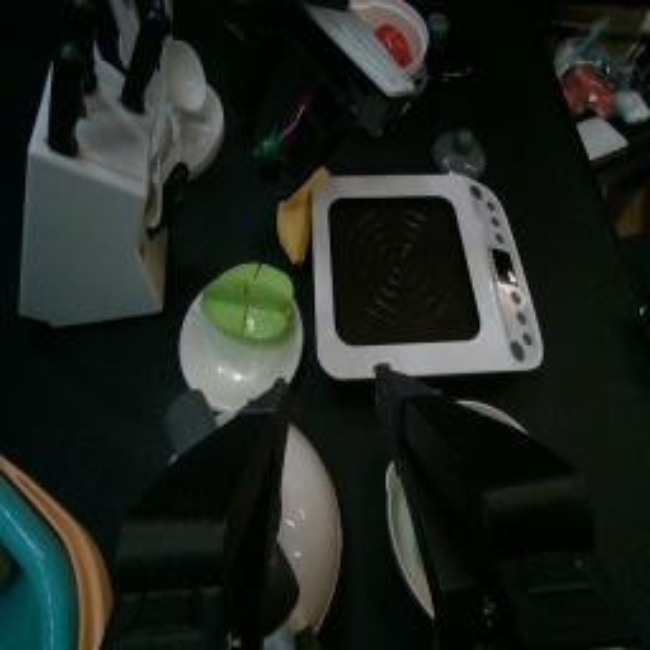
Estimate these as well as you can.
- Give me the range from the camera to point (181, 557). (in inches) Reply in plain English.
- From the viewpoint of this photo, point (181, 557) is 2.7 in away.
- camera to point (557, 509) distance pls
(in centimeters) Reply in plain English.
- Point (557, 509) is at a depth of 7.1 cm.
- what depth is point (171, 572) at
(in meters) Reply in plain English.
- In camera coordinates, point (171, 572) has a depth of 0.069 m.
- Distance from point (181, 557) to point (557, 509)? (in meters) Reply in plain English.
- The distance of point (557, 509) from point (181, 557) is about 0.067 m.
